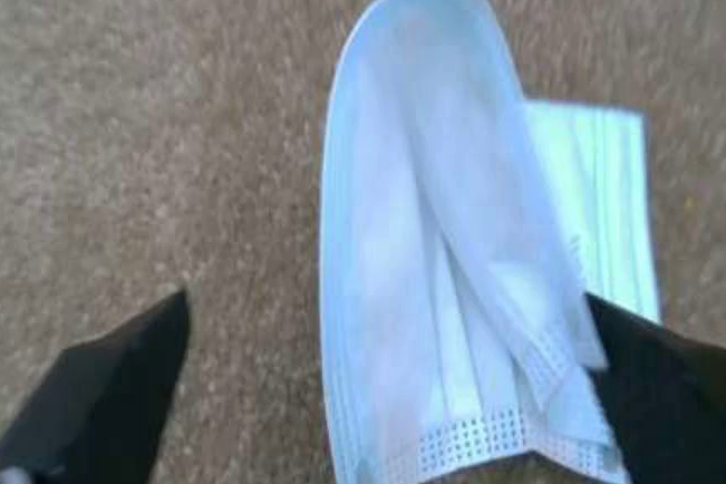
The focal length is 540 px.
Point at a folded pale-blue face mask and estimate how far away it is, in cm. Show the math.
Pixel: (458, 267)
Opposite edges: (320, 258), (647, 235)
Size in the image = sqrt((647 - 320)**2 + (258 - 235)**2) = 328 px
Actual size ~ 9.3 cm
Distance = focal length * actual size / size in the image = 540 * 9.3 / 328 = 15.3 cm
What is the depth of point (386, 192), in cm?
15.5
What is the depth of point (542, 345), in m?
0.14
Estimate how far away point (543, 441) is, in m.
0.14
